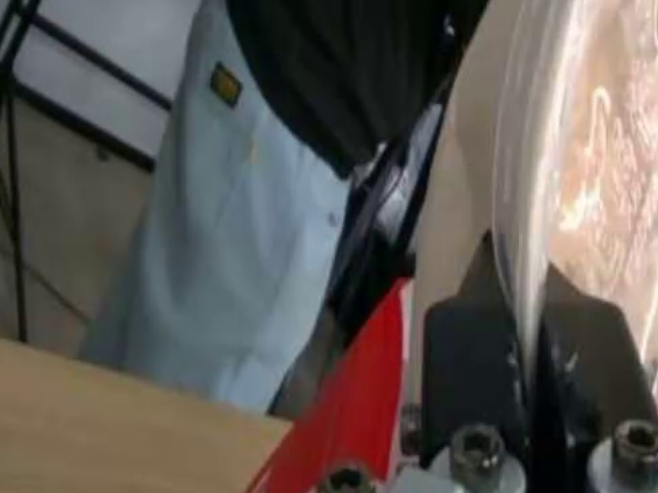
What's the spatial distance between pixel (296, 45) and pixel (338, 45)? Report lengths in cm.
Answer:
5.9 centimetres
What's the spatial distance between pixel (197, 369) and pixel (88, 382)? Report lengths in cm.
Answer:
43.4 centimetres
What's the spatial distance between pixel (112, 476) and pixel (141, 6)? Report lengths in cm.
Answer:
220.7 centimetres
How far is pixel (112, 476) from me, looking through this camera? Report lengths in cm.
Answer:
52.7 centimetres
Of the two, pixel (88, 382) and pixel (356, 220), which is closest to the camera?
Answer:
pixel (88, 382)
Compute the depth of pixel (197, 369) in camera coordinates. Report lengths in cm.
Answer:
101.5 centimetres
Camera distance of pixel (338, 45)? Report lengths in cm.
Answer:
96.1 centimetres
